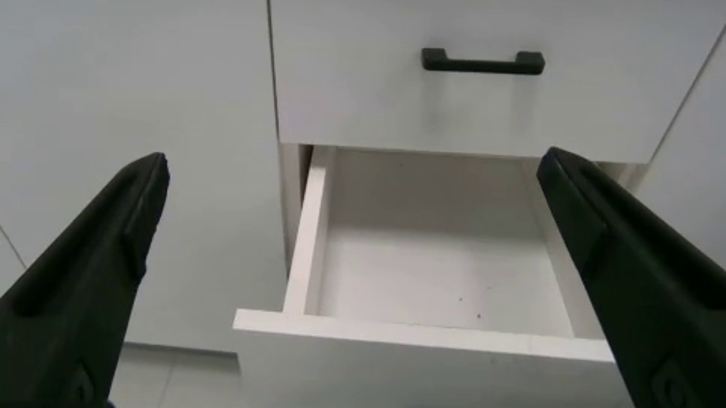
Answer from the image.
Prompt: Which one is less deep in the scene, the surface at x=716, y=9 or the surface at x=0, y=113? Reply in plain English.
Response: The nearer to the camera, of the surface at x=716, y=9 and the surface at x=0, y=113, is the surface at x=716, y=9.

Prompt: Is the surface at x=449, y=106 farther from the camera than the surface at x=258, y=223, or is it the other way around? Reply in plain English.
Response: Between the surface at x=258, y=223 and the surface at x=449, y=106, the one that lies farther from the camera is the surface at x=258, y=223.

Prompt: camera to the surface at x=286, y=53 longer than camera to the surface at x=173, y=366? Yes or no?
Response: no

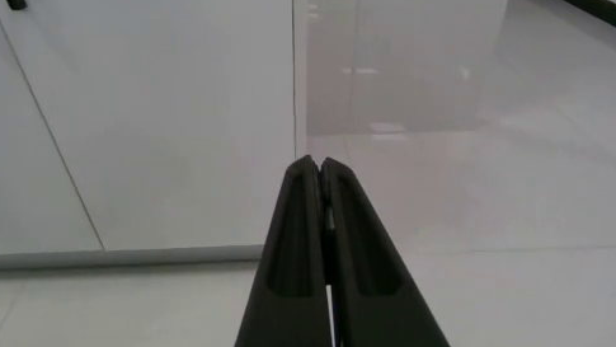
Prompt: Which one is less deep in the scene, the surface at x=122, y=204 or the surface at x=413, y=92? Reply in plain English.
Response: The nearer to the camera, of the surface at x=122, y=204 and the surface at x=413, y=92, is the surface at x=122, y=204.

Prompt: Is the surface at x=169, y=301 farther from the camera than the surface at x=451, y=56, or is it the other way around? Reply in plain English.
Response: Between the surface at x=451, y=56 and the surface at x=169, y=301, the one that lies farther from the camera is the surface at x=451, y=56.

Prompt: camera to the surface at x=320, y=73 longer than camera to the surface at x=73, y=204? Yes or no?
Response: yes

